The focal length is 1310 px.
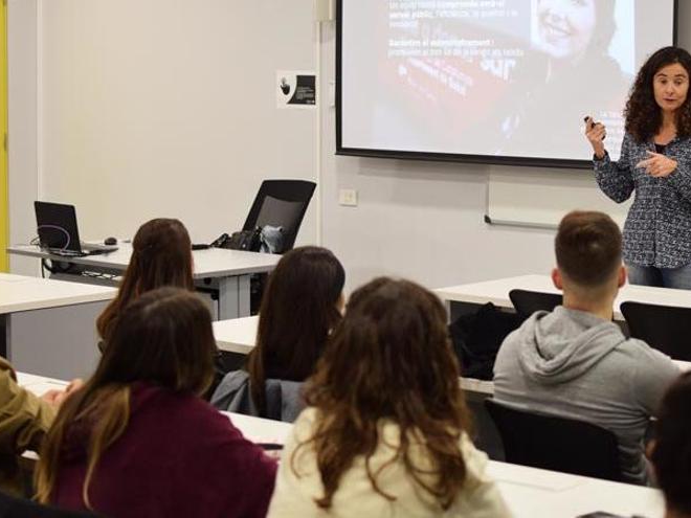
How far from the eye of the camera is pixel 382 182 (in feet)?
24.5

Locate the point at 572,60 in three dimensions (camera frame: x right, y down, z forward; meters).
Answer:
(1.13, -0.99, 6.52)

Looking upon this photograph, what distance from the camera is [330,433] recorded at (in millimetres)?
1924

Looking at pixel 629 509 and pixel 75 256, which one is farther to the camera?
pixel 75 256

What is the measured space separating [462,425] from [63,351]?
3.16 meters

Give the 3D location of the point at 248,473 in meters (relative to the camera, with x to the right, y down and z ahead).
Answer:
(-0.17, 0.37, 2.27)

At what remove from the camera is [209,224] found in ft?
27.0

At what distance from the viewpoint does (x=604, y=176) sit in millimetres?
5069

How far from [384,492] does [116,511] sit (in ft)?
1.85

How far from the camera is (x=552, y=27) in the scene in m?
6.59

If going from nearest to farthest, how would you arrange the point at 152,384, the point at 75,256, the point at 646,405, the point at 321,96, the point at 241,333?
the point at 152,384 < the point at 646,405 < the point at 241,333 < the point at 75,256 < the point at 321,96

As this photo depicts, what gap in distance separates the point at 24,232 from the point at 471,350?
5775mm

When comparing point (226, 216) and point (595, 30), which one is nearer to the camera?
point (595, 30)

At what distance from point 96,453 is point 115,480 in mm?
57

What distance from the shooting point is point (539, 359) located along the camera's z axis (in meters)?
2.85

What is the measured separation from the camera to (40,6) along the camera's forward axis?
9121 millimetres

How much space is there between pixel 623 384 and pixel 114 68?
6.47m

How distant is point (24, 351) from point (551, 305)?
193cm

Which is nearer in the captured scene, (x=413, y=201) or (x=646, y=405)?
(x=646, y=405)

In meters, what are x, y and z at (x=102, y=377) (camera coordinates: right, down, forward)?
(-0.42, 0.21, 2.28)

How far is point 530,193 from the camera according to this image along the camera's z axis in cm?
682

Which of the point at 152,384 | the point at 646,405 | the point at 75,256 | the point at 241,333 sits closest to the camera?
the point at 152,384

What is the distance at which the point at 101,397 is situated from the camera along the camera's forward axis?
224 cm
